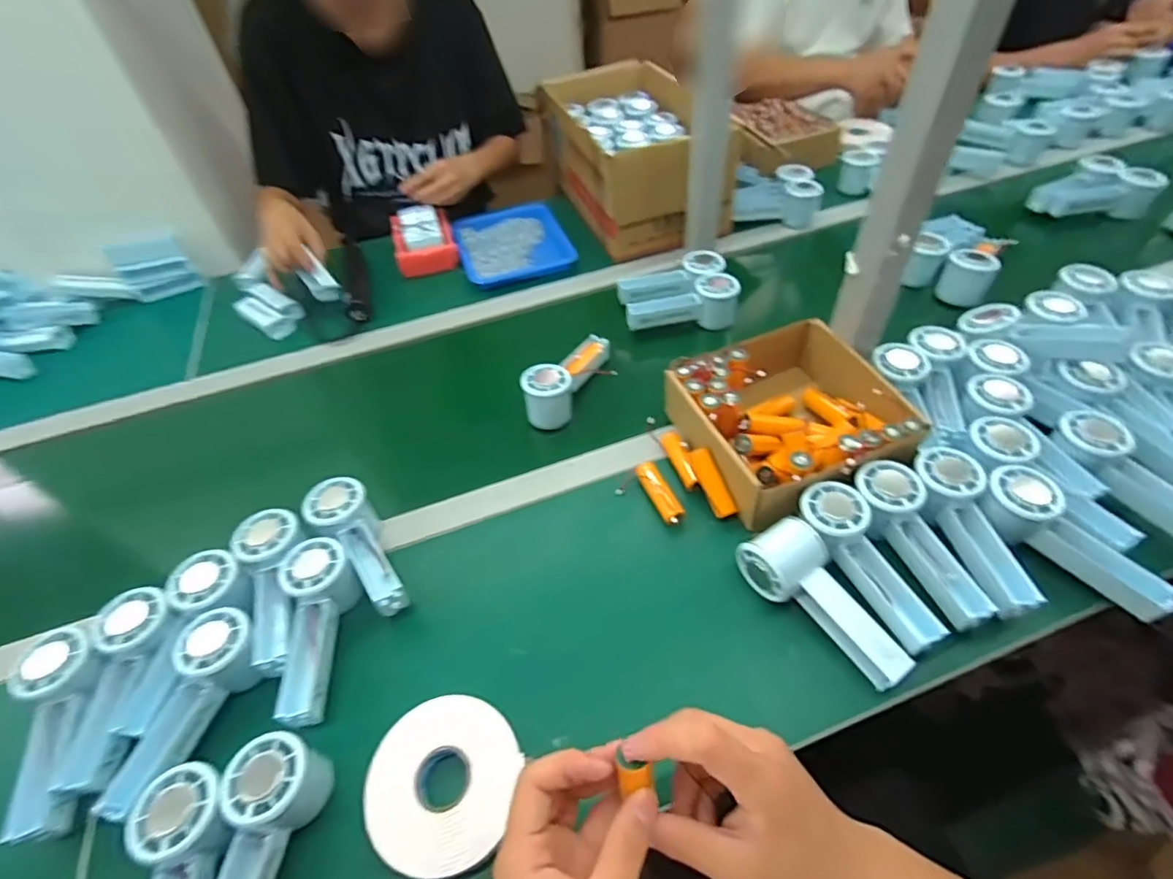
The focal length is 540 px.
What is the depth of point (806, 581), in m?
0.430
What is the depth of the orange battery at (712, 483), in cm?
54.8
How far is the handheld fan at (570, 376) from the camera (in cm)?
66.8
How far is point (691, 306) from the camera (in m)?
0.728
